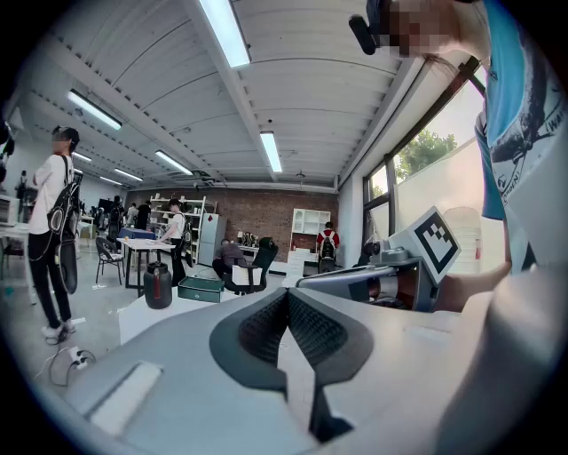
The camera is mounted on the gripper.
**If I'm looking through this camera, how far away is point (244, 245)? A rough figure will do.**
12 feet

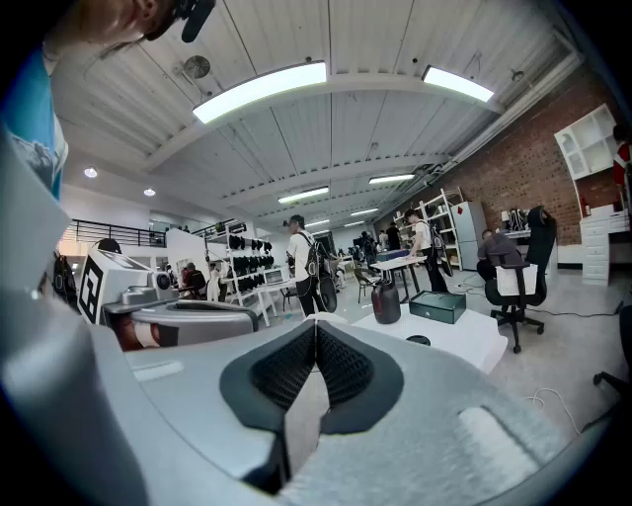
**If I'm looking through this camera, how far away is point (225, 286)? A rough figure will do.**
8 feet

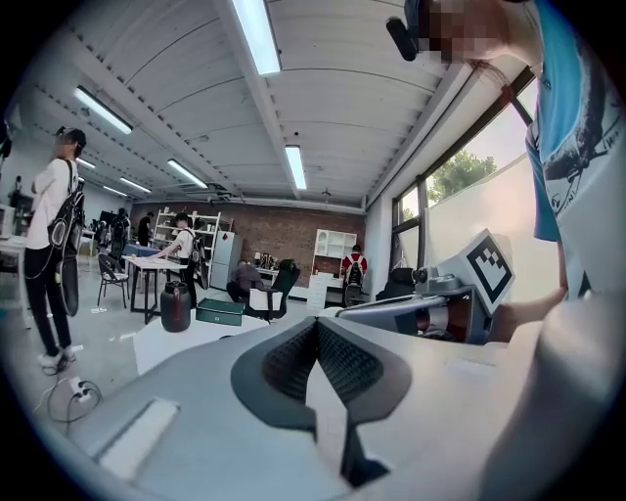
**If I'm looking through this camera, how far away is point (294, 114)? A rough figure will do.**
5 feet

